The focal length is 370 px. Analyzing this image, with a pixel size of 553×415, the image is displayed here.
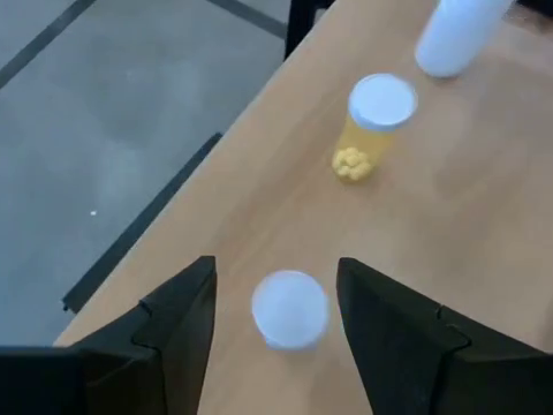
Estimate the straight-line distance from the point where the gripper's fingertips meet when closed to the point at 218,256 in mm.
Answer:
89

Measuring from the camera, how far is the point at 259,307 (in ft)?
0.418

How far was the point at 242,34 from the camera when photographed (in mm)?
1515

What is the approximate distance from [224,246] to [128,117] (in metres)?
1.332

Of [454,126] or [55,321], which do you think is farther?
[55,321]

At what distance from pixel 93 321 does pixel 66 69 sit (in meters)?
1.576

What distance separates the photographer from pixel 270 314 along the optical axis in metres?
0.127

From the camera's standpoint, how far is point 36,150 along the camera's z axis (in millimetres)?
1302

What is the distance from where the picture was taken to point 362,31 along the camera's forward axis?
0.251 m

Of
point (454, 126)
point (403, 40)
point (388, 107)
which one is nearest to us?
point (388, 107)

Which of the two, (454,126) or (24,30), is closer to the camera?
(454,126)

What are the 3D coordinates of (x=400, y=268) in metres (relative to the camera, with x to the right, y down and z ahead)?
(0.063, 0.031, 0.195)

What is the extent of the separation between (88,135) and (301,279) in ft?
4.663

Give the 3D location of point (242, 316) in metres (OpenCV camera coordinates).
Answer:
(-0.017, 0.053, 0.179)

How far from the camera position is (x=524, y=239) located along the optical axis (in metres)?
0.203

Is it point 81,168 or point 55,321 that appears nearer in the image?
point 55,321

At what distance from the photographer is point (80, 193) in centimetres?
125.3

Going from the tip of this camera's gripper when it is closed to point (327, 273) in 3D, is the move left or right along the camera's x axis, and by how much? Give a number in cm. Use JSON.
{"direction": "right", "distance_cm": 2.3}

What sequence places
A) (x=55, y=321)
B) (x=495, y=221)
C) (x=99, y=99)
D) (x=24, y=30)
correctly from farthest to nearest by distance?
(x=24, y=30) > (x=99, y=99) > (x=55, y=321) > (x=495, y=221)

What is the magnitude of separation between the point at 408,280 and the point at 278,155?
9.7cm

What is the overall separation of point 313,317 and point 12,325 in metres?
1.325

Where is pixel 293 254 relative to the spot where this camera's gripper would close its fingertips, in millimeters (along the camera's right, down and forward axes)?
(6, 4, 82)

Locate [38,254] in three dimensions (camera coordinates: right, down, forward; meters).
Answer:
(-0.789, 0.155, 1.175)

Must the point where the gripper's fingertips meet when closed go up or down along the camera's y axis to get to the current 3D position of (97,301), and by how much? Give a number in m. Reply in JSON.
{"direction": "down", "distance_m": 0.028}

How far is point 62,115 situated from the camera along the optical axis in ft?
4.448

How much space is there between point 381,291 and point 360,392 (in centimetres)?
11.0

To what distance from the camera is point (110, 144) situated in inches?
51.99
